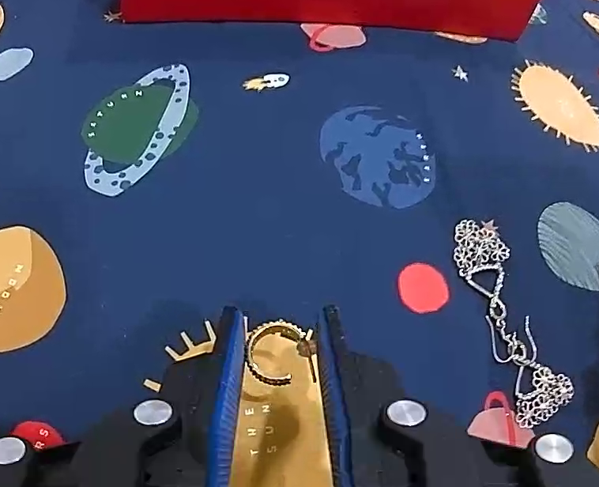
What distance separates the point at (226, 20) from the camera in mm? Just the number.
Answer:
227
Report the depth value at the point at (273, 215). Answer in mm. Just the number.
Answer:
175
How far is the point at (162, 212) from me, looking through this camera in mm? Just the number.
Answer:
166
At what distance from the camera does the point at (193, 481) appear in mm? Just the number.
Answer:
65
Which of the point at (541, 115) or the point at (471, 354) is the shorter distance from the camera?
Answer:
point at (471, 354)
